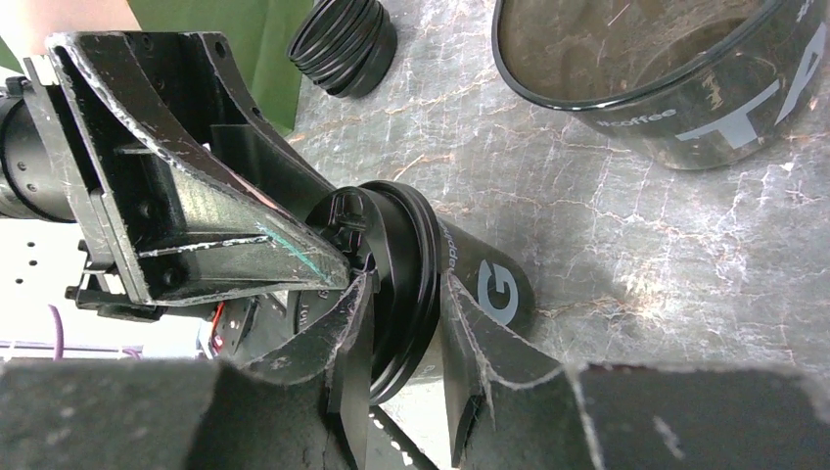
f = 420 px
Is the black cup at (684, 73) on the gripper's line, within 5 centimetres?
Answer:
Nope.
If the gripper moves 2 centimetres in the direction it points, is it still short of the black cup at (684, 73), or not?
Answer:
Nope.
